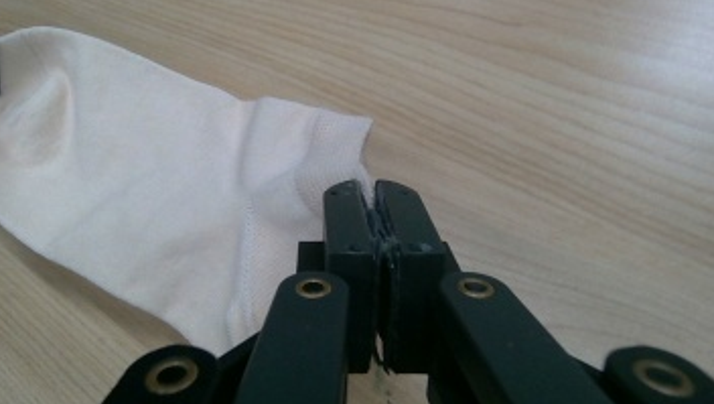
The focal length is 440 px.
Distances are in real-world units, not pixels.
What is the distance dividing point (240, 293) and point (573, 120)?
0.455 feet

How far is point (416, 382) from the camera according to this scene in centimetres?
12.6

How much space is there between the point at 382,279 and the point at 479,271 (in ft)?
0.243

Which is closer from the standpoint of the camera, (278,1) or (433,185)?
(433,185)

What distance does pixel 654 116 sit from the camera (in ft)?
0.560

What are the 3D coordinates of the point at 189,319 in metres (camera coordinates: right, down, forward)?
(-0.054, 0.038, 0.139)

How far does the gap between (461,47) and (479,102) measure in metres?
0.034

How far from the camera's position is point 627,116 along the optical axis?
0.172m

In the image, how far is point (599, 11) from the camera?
20.4 centimetres

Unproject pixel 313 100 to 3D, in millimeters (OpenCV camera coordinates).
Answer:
(-20, -45, 195)

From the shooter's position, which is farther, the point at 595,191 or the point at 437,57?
the point at 437,57

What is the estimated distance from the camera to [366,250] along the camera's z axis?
3.07 inches

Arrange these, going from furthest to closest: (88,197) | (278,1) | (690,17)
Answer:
(278,1)
(690,17)
(88,197)

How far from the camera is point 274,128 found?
16.8cm

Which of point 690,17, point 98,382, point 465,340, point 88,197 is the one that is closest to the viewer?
point 465,340

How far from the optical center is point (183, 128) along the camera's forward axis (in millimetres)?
170

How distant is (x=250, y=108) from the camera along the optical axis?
177 mm

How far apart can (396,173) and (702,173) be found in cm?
10.4

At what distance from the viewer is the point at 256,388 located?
5.1 centimetres

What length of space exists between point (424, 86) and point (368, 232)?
124 millimetres

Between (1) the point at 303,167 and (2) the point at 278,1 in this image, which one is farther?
(2) the point at 278,1

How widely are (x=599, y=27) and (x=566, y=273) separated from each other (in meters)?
0.120

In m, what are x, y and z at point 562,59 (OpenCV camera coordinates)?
(0.087, -0.060, 0.191)
